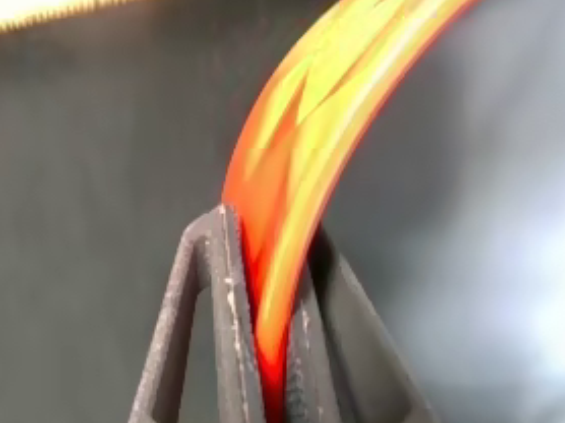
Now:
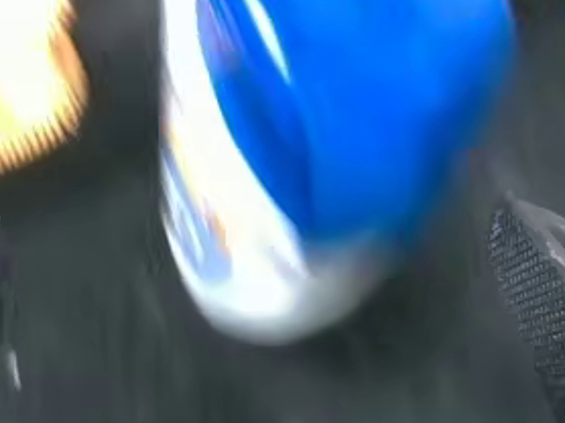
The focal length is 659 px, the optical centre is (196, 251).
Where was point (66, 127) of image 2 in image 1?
out of view
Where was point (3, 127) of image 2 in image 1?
out of view
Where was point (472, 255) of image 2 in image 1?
out of view
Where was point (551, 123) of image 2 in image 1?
out of view
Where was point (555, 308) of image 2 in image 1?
on the gripper
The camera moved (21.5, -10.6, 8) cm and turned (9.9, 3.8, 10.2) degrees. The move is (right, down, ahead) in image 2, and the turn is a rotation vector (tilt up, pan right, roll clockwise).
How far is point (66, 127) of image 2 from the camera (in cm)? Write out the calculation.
In image 1: out of view, so can't triangulate
Depth ≈ 23.6 cm
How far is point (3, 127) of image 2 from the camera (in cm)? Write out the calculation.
In image 1: out of view, so can't triangulate
Depth ≈ 21.2 cm
